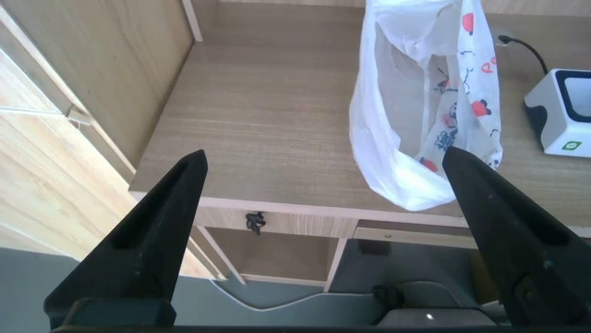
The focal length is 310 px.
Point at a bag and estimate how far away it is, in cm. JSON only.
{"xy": [425, 102], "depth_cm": 47.5}
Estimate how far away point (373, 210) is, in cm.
38.0
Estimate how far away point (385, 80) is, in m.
0.501
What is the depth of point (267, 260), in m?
0.918
